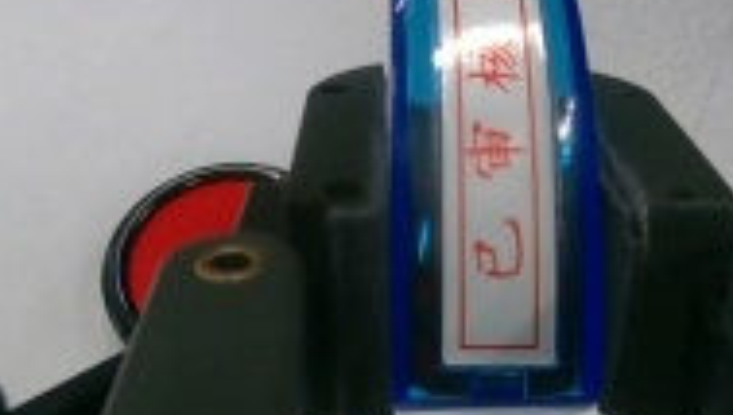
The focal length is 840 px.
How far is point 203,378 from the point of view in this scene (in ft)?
0.210

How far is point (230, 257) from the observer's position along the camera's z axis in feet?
0.266

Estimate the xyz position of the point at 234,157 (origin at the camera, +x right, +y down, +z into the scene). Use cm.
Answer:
(-4.0, -1.6, 26.4)

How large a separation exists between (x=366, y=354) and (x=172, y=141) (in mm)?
191

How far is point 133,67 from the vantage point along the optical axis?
28.5cm

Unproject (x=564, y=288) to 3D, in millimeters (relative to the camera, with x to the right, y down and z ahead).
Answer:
(22, 9, 92)

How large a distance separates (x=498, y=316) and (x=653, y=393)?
0.019 metres

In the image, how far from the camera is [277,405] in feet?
0.201

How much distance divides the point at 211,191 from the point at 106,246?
0.034 metres

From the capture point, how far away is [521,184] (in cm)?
9.3

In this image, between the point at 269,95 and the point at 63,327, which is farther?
the point at 269,95

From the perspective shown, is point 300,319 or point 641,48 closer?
point 300,319

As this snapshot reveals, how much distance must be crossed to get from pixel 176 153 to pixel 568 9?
184mm

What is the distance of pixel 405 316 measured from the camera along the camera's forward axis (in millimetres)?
94

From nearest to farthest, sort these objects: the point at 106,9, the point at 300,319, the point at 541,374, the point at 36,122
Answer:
the point at 300,319 → the point at 541,374 → the point at 36,122 → the point at 106,9

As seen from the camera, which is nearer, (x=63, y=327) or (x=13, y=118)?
(x=63, y=327)

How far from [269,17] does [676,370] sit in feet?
0.787

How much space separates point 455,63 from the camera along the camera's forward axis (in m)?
0.098

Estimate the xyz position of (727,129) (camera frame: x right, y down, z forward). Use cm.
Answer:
(12.4, -2.7, 28.3)

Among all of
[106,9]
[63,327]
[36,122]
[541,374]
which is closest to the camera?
[541,374]

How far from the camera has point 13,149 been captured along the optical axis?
0.262 m

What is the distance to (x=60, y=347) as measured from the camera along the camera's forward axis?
0.225 m

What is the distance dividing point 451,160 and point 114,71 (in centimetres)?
21.3
